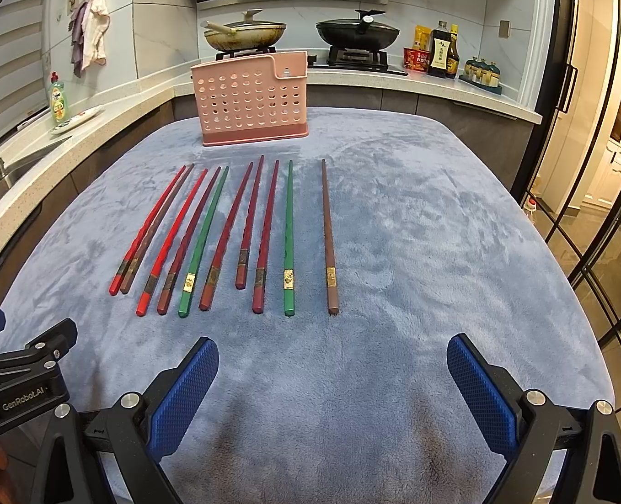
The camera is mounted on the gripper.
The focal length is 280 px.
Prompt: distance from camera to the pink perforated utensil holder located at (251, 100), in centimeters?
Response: I'd estimate 39.6 centimeters.

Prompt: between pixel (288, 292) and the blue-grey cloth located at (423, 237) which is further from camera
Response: The blue-grey cloth located at (423, 237) is the farther one.

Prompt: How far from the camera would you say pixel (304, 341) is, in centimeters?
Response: It's about 18.0 centimeters away.

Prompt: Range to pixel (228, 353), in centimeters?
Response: I'd say 17.4 centimeters.

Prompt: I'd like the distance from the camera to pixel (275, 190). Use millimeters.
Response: Looks like 319 millimeters.

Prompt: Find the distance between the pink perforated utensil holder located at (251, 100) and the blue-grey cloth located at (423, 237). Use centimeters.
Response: Close to 33.5 centimeters.

